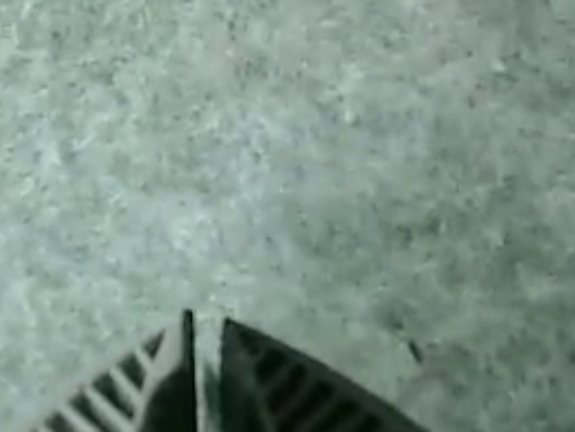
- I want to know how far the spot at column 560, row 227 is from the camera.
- Depth: 0.165 metres.
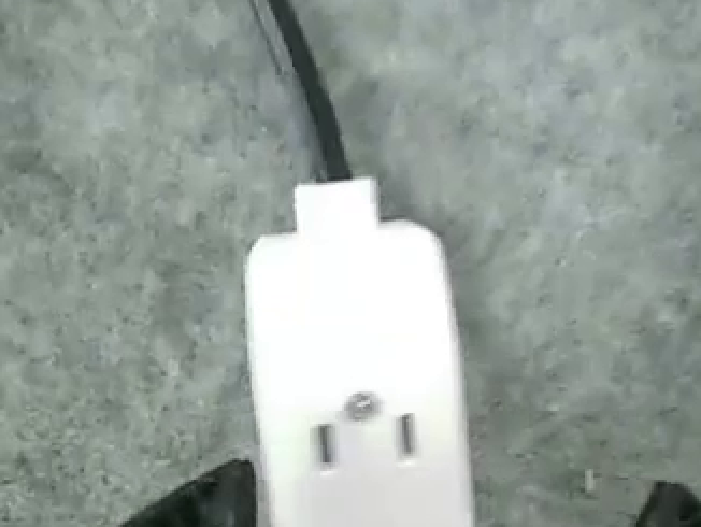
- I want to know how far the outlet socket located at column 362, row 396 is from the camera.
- Depth: 0.128 metres.
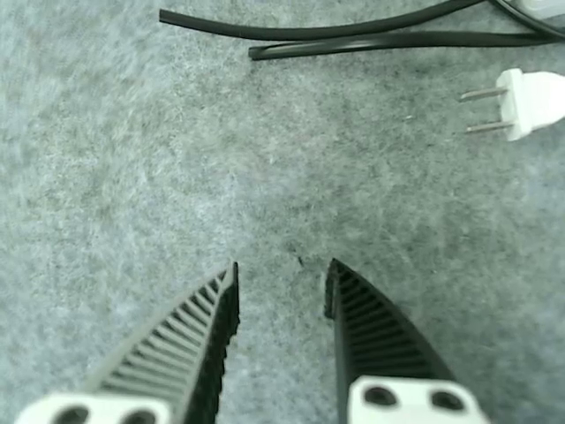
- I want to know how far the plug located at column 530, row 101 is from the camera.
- Depth: 0.139 metres.
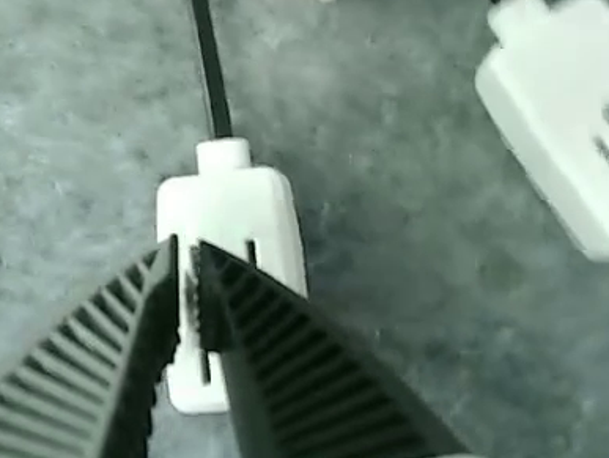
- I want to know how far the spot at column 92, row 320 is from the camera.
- Depth: 0.106 metres.
